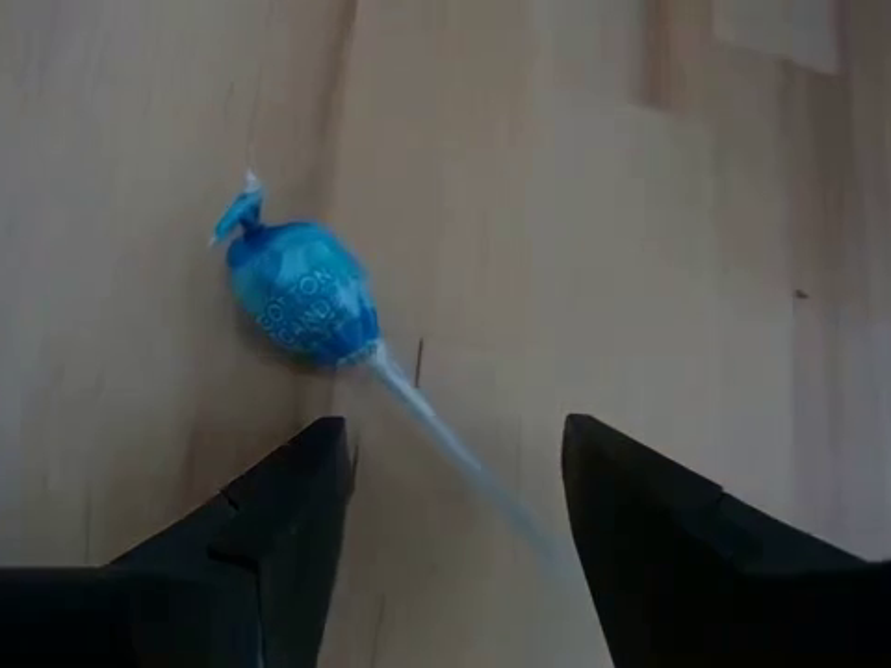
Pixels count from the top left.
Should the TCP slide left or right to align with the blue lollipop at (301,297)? left
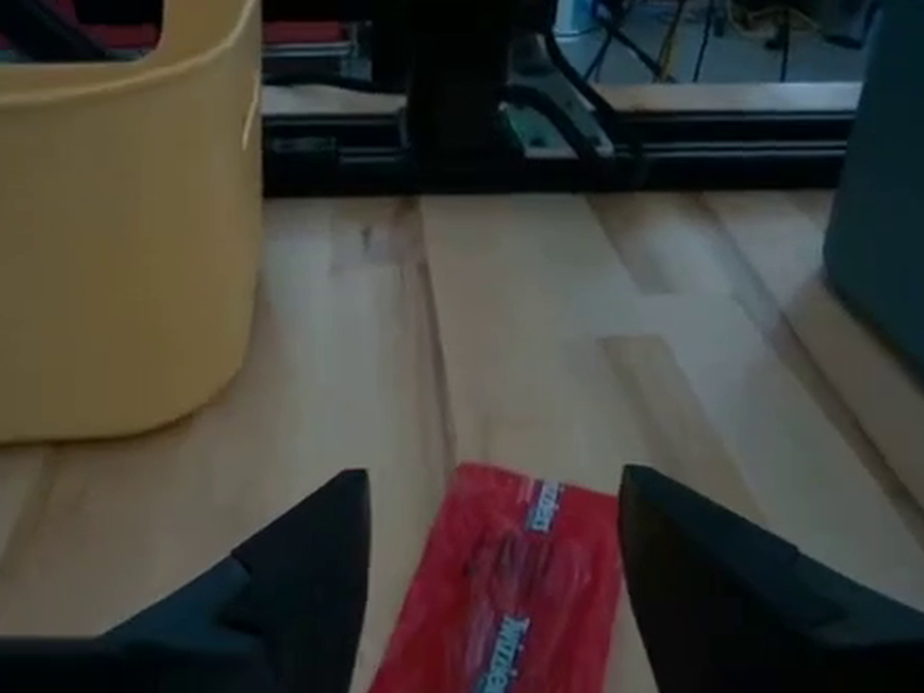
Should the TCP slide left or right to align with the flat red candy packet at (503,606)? right
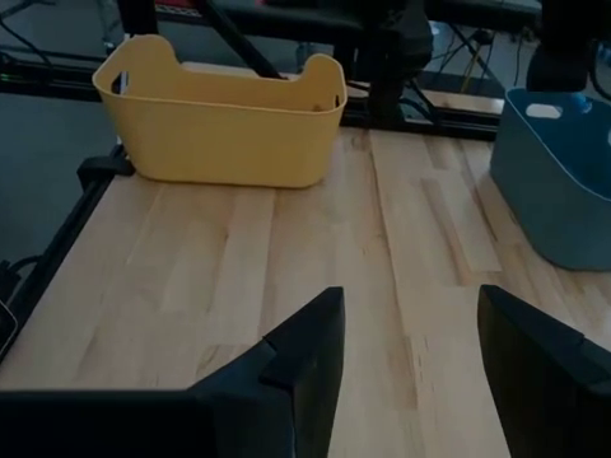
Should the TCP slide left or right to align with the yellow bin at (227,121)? left
